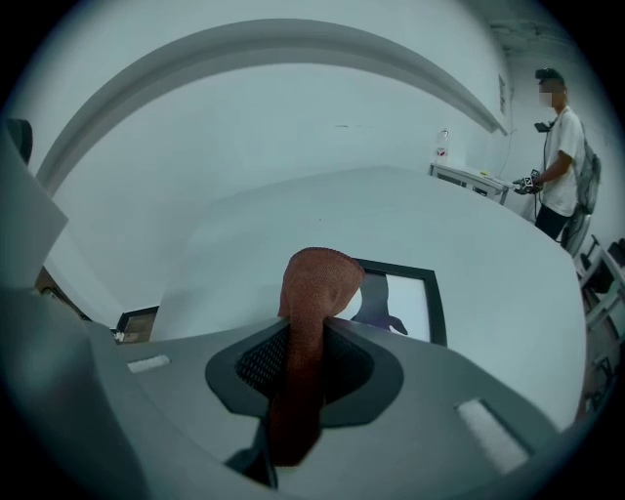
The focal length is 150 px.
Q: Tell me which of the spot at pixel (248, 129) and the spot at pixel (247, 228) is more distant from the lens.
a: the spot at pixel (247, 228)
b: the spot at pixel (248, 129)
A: b
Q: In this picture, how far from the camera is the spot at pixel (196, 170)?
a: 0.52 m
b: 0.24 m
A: a
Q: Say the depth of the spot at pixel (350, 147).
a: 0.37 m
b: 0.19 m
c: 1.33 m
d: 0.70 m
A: d
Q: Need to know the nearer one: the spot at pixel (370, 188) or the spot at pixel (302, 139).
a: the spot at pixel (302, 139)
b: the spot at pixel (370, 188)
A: b
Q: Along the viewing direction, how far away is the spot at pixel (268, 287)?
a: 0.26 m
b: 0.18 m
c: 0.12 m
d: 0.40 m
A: b
